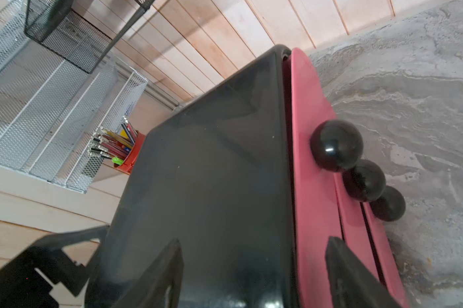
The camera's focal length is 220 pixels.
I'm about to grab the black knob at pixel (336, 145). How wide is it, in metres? About 0.031 metres
